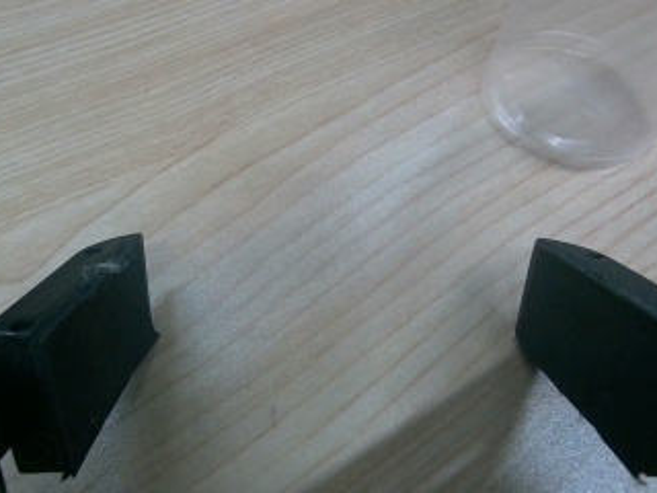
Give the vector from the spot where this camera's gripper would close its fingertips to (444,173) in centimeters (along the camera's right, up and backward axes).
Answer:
(3.1, 2.7, -1.0)

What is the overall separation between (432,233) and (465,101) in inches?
1.83

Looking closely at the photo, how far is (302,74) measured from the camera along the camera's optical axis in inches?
5.37

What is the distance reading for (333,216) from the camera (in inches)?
4.55

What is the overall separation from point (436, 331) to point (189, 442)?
0.059 m

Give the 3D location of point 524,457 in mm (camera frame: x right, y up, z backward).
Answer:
(40, -43, -94)

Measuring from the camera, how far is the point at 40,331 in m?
0.058

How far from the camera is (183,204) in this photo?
11.4cm

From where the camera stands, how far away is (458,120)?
132mm

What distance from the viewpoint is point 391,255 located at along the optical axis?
0.367 feet

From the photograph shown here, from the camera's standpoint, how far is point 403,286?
109 millimetres

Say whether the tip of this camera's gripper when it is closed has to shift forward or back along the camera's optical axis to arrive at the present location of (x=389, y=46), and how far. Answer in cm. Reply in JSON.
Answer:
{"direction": "forward", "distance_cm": 3.0}

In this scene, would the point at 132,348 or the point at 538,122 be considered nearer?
the point at 132,348

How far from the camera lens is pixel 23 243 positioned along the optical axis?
10.6cm

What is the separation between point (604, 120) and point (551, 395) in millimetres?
83

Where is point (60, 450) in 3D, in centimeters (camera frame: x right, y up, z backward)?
(-3.9, -3.0, -6.1)

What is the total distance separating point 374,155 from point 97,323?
8.4cm

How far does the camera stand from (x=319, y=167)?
12.2 centimetres

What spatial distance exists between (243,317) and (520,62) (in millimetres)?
116

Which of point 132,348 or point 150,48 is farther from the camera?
point 150,48

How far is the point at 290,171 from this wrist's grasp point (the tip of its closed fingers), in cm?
3.1

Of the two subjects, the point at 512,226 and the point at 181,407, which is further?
the point at 512,226

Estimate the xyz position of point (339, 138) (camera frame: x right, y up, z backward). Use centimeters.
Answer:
(0.3, 3.0, -12.7)

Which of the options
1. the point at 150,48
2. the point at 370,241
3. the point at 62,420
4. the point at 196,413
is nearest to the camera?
the point at 62,420

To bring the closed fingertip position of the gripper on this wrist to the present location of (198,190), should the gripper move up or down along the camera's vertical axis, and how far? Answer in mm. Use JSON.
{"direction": "up", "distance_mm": 23}

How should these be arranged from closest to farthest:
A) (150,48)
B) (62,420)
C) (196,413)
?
(62,420)
(196,413)
(150,48)

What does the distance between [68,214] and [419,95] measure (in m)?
0.104
